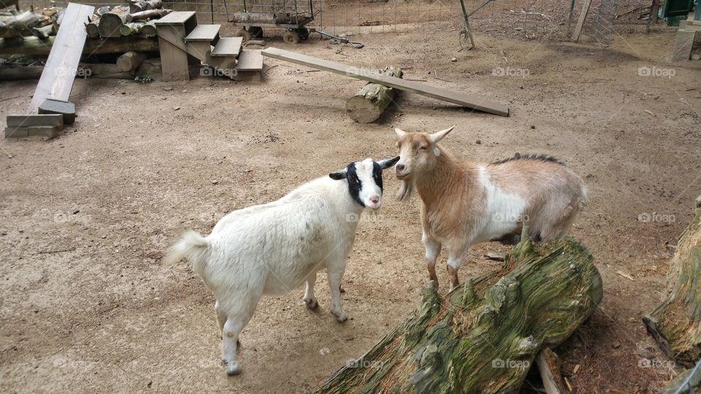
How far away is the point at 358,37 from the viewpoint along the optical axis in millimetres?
14211

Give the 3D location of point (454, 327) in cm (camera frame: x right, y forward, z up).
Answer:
(71, 365, -89)

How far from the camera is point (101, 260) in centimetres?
575

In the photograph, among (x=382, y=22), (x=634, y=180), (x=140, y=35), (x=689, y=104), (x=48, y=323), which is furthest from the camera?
(x=382, y=22)

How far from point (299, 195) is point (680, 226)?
4494 mm

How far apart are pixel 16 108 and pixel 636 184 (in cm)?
1029

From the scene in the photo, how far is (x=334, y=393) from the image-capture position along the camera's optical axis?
354 cm

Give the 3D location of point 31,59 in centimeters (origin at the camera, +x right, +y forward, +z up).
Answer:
(-700, 1180, 302)

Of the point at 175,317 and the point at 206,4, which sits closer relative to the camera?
the point at 175,317

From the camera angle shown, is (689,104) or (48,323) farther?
(689,104)

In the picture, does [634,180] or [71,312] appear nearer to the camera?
[71,312]

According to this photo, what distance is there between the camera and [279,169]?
7559mm

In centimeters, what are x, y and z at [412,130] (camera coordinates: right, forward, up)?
(99, 865, 107)

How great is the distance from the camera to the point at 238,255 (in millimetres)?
4102

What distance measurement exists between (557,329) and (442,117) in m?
5.63

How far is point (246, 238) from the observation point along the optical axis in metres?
4.18

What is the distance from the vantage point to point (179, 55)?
11.0 meters

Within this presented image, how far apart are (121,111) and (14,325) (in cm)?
571

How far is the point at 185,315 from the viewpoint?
497 cm

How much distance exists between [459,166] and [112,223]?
13.5ft

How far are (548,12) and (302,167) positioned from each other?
36.6ft

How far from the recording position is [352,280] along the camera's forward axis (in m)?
5.53

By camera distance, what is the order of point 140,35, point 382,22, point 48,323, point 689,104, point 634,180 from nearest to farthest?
1. point 48,323
2. point 634,180
3. point 689,104
4. point 140,35
5. point 382,22
